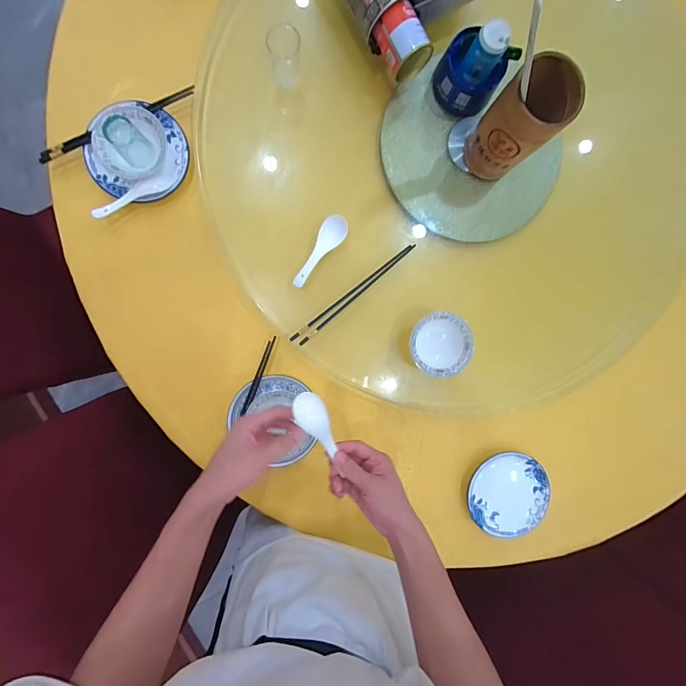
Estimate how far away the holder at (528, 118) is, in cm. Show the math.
Opposite edges: (469, 173), (577, 65)
True size: about 24.1 cm
Apparent size = sqrt((577 - 469)^2 + (173 - 65)^2) = 153 px
Focal length: about 340 px
Distance = focal length * true size / apparent size = 340 * 24.1 / 153 = 53.6 cm
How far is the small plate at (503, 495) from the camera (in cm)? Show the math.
Opposite edges: (508, 452), (508, 539)
True size: about 16.7 cm
Apparent size = 539 - 452 = 87 px
Distance = focal length * true size / apparent size = 340 * 16.7 / 87 = 65.3 cm
